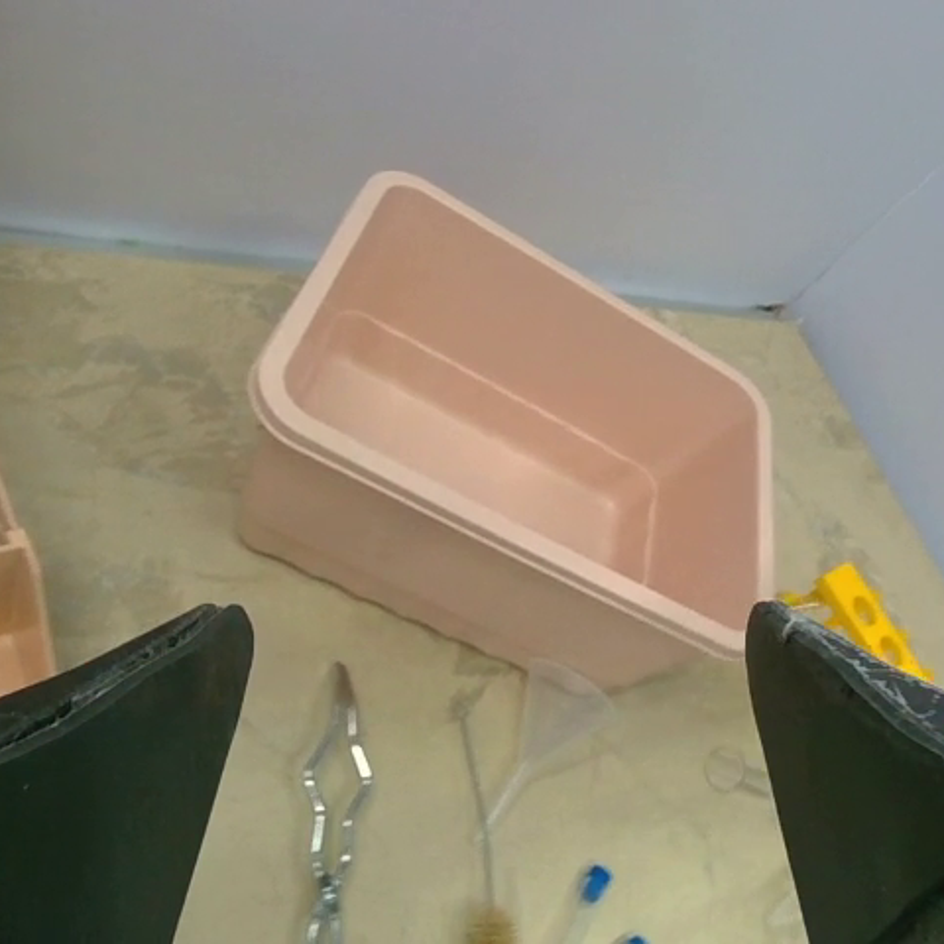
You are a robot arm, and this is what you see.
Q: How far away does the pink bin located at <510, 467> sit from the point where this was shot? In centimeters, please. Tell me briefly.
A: The distance from the camera to the pink bin located at <510, 467> is 60.6cm.
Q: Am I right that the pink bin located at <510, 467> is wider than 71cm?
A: no
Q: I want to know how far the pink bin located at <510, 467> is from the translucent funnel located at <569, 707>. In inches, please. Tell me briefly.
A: Straight-line distance, the pink bin located at <510, 467> to the translucent funnel located at <569, 707>: 6.8in.
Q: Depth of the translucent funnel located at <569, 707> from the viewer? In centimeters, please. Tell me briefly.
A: The camera is separated from the translucent funnel located at <569, 707> by 53.1cm.
